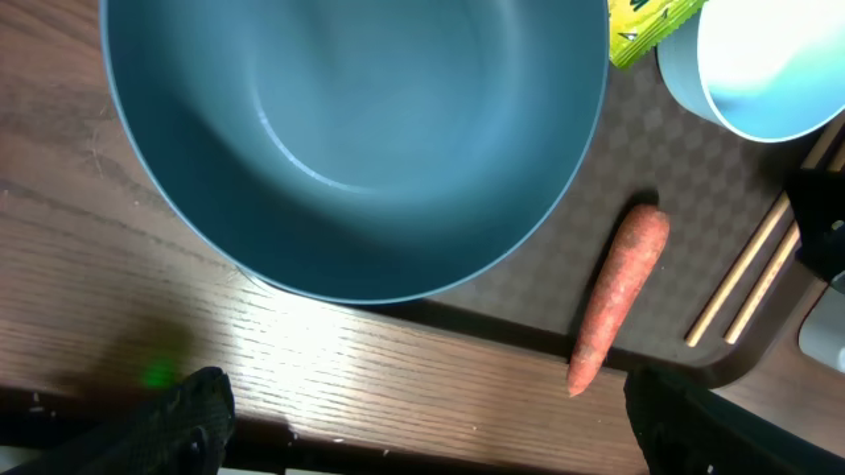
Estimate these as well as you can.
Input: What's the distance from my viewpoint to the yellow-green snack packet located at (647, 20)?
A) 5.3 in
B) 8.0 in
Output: B
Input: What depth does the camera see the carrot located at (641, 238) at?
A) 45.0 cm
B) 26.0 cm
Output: B
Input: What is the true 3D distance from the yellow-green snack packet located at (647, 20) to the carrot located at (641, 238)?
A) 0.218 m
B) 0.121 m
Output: B
